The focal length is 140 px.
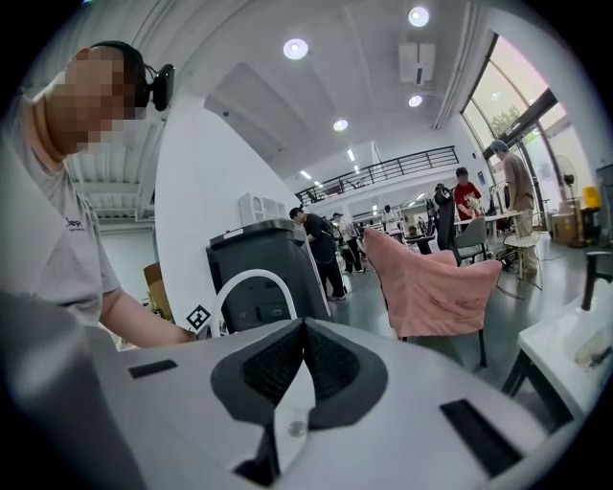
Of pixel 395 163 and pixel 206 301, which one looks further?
pixel 395 163

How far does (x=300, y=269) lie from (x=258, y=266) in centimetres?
22.0

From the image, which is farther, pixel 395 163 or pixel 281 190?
pixel 395 163

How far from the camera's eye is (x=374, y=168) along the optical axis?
518.6 cm

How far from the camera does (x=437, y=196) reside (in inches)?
43.95

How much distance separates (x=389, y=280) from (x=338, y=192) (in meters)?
5.930

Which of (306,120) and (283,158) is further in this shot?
(283,158)

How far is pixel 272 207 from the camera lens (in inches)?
98.93

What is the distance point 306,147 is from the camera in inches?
203.60

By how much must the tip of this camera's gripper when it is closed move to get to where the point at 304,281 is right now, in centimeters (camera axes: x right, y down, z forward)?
(-1.0, 12.8, 65.6)

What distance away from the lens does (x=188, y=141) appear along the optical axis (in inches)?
54.80

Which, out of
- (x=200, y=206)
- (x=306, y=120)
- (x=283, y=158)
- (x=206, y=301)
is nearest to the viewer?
(x=206, y=301)

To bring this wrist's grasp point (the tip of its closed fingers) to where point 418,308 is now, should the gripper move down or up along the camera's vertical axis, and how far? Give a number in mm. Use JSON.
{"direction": "down", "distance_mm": 229}

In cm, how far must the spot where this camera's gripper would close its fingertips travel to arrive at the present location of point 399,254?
59.6

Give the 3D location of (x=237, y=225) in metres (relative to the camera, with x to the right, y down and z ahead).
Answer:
(-1.014, -0.328, 1.957)

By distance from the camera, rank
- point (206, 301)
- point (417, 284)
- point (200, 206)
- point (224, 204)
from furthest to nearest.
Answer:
point (224, 204) > point (200, 206) > point (206, 301) > point (417, 284)

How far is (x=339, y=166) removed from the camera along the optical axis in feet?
18.665

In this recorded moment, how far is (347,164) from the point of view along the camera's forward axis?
221.11 inches

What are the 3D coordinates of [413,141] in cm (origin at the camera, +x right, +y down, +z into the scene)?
(411.2, -415.9, 410.0)

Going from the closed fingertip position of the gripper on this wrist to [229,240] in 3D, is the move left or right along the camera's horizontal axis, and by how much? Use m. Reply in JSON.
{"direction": "left", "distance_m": 0.403}

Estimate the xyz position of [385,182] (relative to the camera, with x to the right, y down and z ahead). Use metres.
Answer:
(2.882, -2.429, 4.695)

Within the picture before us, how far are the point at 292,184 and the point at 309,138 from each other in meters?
2.138

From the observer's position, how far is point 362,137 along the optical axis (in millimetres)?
4762

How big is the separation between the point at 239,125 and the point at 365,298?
6339 mm

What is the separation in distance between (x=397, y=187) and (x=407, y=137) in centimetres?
223.2

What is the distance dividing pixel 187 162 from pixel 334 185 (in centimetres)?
560.9

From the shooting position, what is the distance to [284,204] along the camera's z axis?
3.197 m
